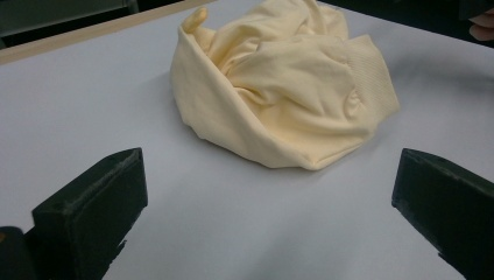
Prompt: how long is the ribbed cuff near (373, 76) actually, not in the image
In cm, please. Just the number.
Response: 7.5

